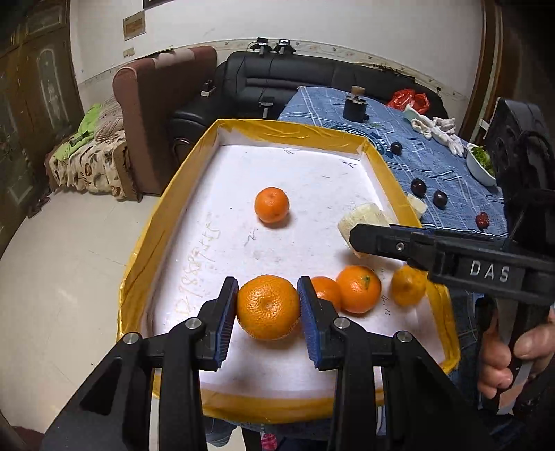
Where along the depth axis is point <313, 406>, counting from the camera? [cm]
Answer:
9.1
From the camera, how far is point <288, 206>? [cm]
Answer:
19.3
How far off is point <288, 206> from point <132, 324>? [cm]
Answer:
15.8
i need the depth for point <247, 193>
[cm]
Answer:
22.9
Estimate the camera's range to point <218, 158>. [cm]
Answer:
27.4
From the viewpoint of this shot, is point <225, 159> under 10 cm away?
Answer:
no
